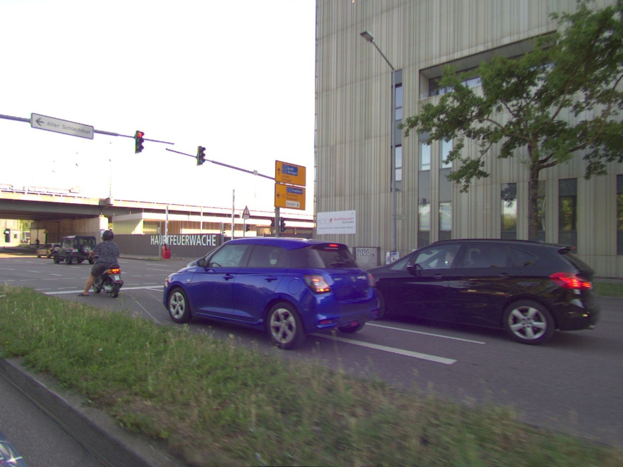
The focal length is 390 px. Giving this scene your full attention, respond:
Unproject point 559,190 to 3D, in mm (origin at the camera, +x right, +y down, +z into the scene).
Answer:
(12395, -2079, 20130)

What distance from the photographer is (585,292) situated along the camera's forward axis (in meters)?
5.55

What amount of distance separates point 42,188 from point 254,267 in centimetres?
5221

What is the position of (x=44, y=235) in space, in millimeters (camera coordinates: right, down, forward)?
(-43651, 251, 61339)

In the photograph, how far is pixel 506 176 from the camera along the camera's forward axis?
21.6 metres

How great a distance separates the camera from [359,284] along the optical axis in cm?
533

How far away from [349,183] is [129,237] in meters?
32.6

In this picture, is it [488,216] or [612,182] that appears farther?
[488,216]

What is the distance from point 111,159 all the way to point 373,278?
5475 cm

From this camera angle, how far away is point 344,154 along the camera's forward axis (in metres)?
28.0

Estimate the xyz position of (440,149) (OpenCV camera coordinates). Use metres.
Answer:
(7.82, -4.97, 24.00)

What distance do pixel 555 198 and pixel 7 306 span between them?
2246 centimetres

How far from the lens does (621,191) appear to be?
61.6 ft

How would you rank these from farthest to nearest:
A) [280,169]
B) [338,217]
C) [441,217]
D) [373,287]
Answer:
[338,217], [441,217], [280,169], [373,287]

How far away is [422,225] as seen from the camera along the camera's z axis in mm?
24567

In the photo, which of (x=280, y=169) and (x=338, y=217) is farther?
(x=338, y=217)

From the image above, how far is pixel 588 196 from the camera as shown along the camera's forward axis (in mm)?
19416

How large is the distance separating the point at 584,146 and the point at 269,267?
54.1ft

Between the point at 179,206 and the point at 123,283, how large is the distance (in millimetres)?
53286

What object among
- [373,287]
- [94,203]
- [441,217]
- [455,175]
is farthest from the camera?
[94,203]

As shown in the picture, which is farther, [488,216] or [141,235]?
[141,235]

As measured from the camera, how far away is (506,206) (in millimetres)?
21694

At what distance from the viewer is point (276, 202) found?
2160 centimetres
